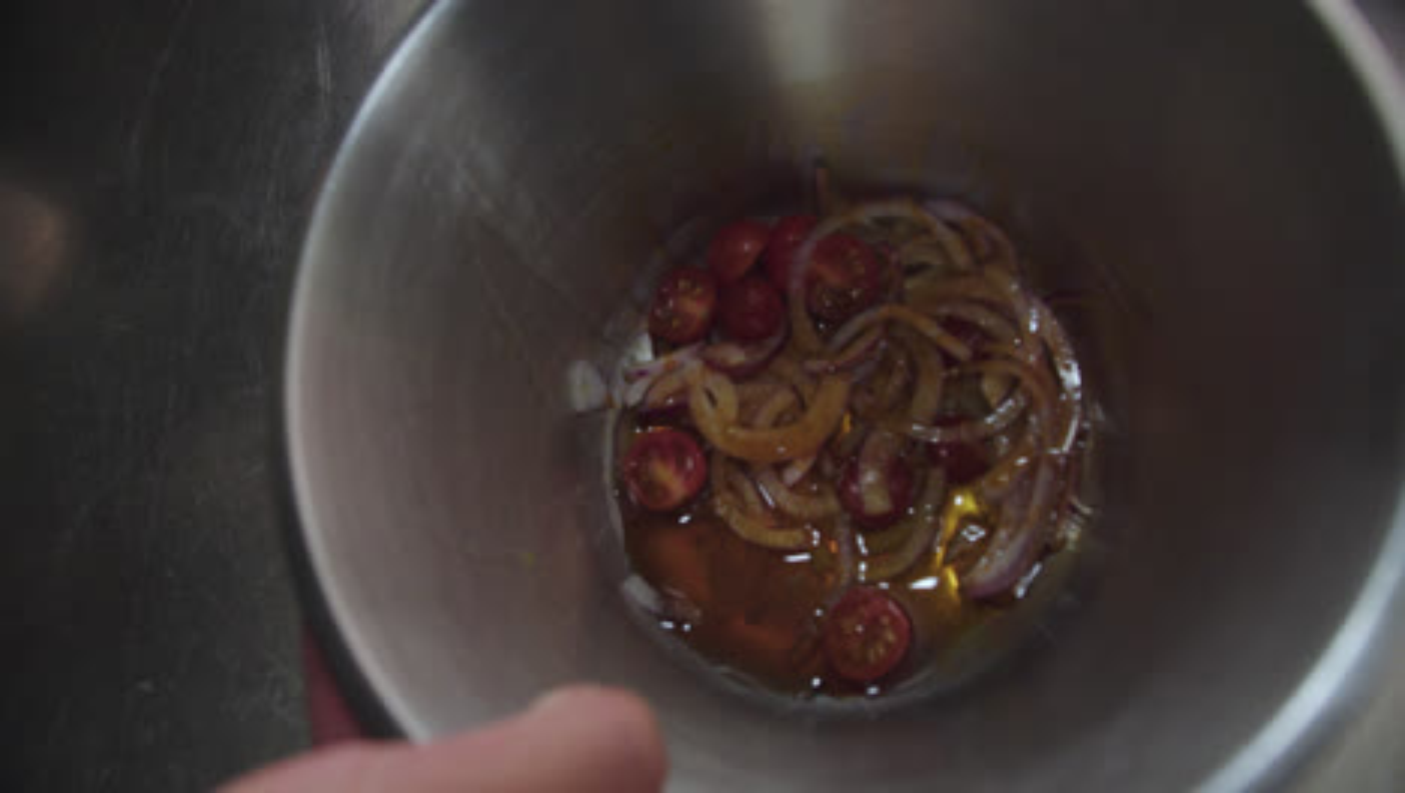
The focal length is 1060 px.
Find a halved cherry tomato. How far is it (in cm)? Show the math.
Location: (866, 635)
Edge pixels: (854, 680), (881, 590)
Apparent span = √((881 - 854)² + (680 - 590)²) = 94 px
True span ≈ 2.5 cm
Depth = focal length × true span / apparent span = 1060 × 2.5 / 94 = 28.2 cm
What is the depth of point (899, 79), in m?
0.296
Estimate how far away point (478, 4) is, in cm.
23.7
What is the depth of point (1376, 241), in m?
0.225
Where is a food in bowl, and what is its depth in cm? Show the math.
Location: (848, 446)
Edge pixels: (728, 668), (974, 211)
Apparent span = √((974 - 728)² + (668 - 211)²) = 519 px
True span ≈ 15.1 cm
Depth = focal length × true span / apparent span = 1060 × 15.1 / 519 = 30.8 cm
